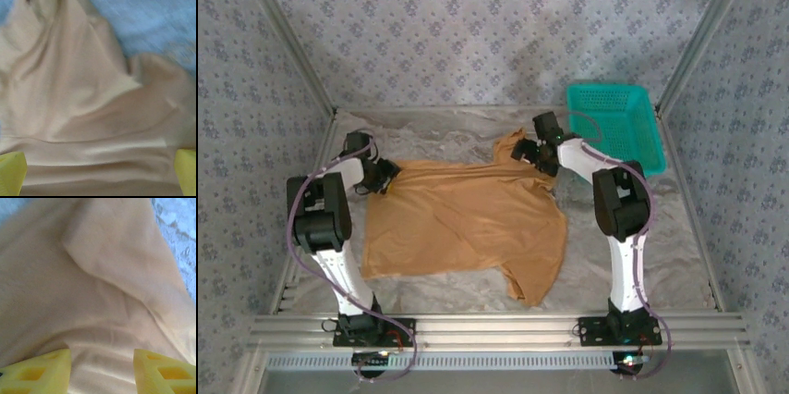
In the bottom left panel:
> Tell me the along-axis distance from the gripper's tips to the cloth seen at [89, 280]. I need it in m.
0.014 m
